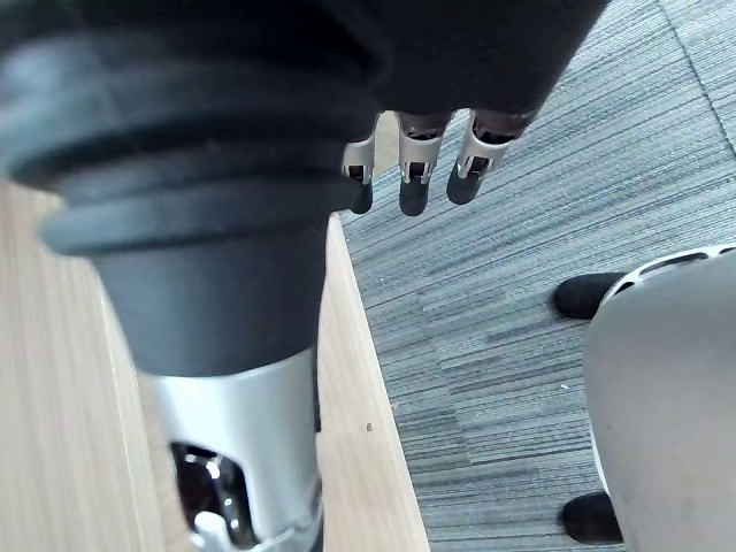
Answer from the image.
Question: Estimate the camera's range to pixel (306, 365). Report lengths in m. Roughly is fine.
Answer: Roughly 0.06 meters.

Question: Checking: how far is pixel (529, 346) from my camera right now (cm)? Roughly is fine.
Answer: Maybe 55 centimeters.

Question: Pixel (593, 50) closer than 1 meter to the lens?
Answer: Yes

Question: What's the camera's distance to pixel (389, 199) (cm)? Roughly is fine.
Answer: Its depth is about 69 centimeters.

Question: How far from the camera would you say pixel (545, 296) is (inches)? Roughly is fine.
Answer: Looks like 21 inches.

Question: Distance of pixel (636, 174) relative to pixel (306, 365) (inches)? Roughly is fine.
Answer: Best guess: 25 inches.

